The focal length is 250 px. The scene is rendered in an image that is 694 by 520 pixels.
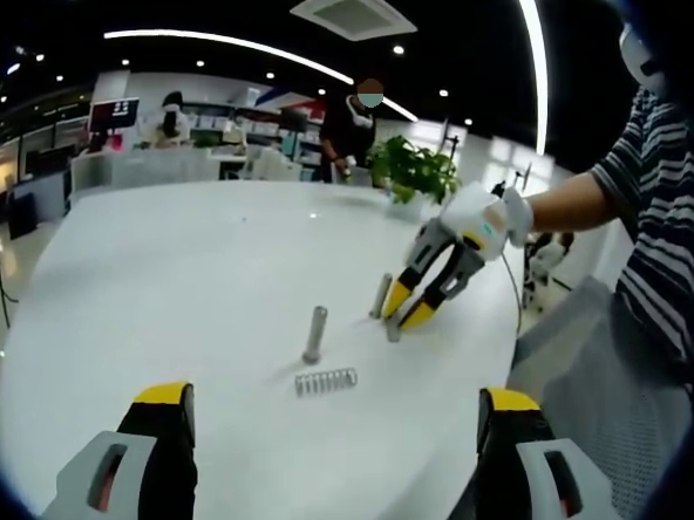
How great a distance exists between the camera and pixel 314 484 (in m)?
0.108

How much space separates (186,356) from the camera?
0.575 ft

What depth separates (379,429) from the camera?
6.27 inches

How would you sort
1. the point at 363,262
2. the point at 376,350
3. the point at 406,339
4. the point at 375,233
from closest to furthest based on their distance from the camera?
the point at 376,350 → the point at 406,339 → the point at 363,262 → the point at 375,233

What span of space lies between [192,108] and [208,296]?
4934mm

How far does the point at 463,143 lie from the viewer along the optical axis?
396.9cm

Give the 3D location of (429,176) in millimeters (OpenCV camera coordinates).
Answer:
(310, -317, 860)

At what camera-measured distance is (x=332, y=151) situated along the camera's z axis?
4.946ft

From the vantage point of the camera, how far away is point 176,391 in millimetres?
69

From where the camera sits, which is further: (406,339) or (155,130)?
(155,130)

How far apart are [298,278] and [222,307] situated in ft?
0.412

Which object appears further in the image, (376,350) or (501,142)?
(501,142)

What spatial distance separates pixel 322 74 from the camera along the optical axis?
407.5 cm

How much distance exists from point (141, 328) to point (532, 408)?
309 mm

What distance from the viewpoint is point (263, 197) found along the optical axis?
813 mm

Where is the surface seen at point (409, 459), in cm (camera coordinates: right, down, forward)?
(4.8, 14.6, 13.5)

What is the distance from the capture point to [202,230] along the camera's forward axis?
44.3 cm

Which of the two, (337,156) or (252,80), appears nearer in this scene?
(337,156)

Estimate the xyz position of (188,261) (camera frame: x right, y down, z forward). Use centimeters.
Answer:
(-24.0, 0.0, 32.1)

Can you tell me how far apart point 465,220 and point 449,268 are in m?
0.080

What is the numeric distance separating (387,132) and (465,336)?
563.2 centimetres

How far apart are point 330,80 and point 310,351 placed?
18.385ft

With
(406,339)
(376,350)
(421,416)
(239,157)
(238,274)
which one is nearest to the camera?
(421,416)
